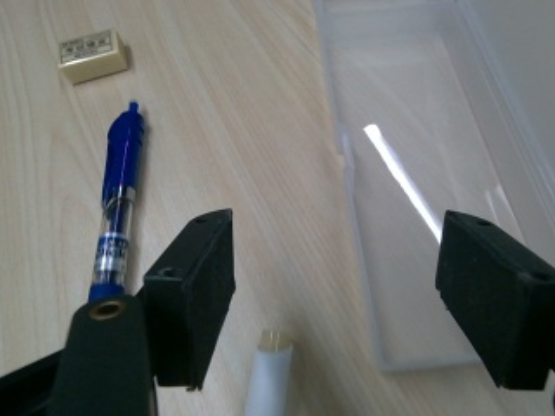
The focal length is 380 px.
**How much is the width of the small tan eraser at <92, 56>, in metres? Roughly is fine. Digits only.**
0.02

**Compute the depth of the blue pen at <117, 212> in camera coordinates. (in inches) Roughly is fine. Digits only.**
6

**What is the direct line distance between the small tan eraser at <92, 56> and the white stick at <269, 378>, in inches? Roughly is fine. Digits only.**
7

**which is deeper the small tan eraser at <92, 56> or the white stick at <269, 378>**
small tan eraser

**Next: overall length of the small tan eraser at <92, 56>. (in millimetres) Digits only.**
35

